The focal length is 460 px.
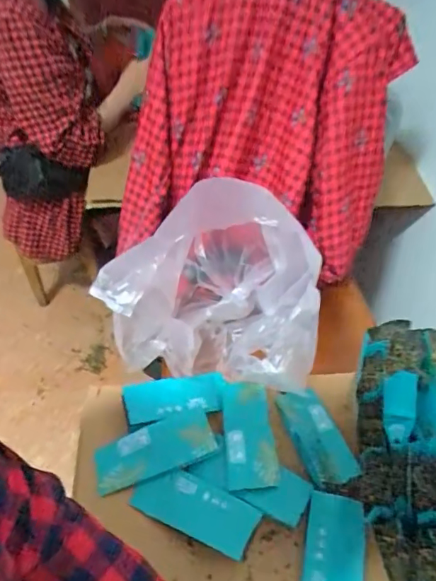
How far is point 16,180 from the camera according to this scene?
1.191m

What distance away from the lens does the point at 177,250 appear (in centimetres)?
67.9

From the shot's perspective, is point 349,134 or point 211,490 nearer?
point 211,490

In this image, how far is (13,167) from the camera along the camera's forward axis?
1.173 metres

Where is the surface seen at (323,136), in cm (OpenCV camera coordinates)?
(20.5, -30.0, 88.9)

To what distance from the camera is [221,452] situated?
1.693 feet

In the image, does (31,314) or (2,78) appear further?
(31,314)

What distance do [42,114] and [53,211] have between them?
0.931ft

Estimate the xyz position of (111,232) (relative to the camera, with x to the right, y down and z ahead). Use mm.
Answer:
(-388, -213, 1669)

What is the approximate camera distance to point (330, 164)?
887mm

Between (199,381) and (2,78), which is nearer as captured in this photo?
(199,381)

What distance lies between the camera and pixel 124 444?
0.511m

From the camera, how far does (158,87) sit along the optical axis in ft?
2.896

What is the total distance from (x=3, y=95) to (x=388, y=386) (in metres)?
1.013

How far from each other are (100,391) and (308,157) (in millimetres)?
509

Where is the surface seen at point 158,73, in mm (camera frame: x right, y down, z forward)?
(-110, -401, 847)

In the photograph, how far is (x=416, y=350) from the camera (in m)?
0.401

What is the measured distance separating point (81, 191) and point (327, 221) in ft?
2.134

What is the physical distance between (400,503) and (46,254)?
1170 millimetres

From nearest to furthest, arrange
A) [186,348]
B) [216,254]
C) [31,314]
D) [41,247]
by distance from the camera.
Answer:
[186,348]
[216,254]
[41,247]
[31,314]

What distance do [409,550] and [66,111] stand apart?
1.011 metres

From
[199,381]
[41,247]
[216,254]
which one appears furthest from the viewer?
[41,247]

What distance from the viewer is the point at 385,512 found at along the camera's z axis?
0.376 m
